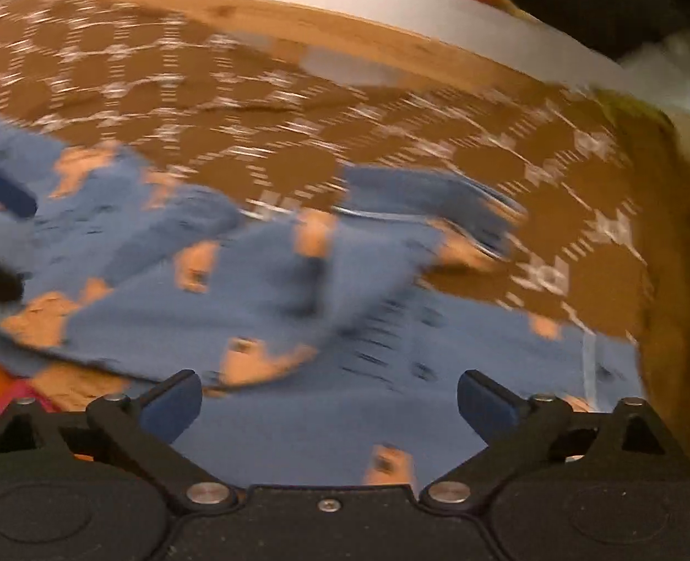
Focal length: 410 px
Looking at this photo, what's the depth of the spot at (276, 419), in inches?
6.8

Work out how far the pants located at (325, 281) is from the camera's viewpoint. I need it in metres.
0.220

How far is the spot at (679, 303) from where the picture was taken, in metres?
0.224

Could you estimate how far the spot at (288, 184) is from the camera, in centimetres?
31.6

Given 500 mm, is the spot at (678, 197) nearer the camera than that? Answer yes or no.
Yes.

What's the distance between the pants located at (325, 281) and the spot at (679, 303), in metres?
0.253

